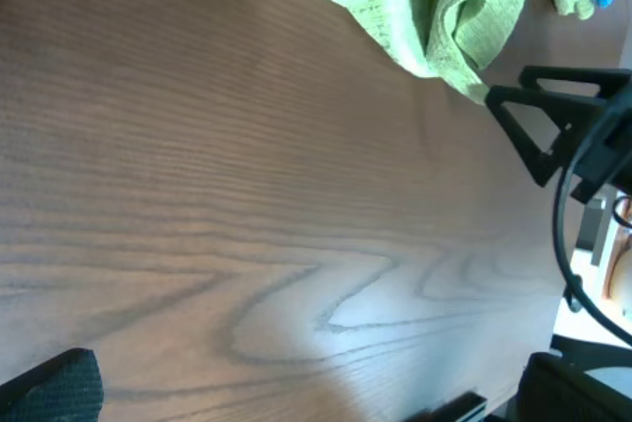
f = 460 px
[request] Is the fingertip distance to the green cloth at (x=436, y=7) shorter than 20 cm?
[reply] No
